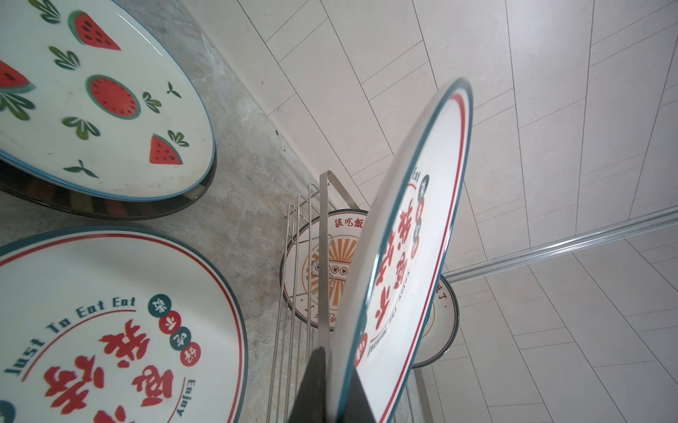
distance from camera to point (222, 48)?
A: 0.46m
B: 0.23m
-> A
distance from camera to point (307, 183)?
A: 1.20m
B: 0.56m
-> B
distance from camera to point (337, 405)?
A: 0.11m
B: 0.06m
-> B
distance from camera to point (535, 240)?
A: 0.77m
B: 3.94m
C: 2.29m
D: 1.33m
-> A
distance from camera to point (133, 363)?
A: 0.03m
B: 0.06m
C: 0.10m
D: 0.18m
-> D
distance from camera to point (375, 14)?
A: 0.42m
B: 0.09m
C: 0.19m
-> A
Tell me the distance from the viewpoint to point (59, 41).
A: 0.46m
B: 0.30m
C: 0.20m
-> C
For the log: distance between point (59, 41) and point (307, 183)?
A: 0.40m
B: 0.19m
-> A
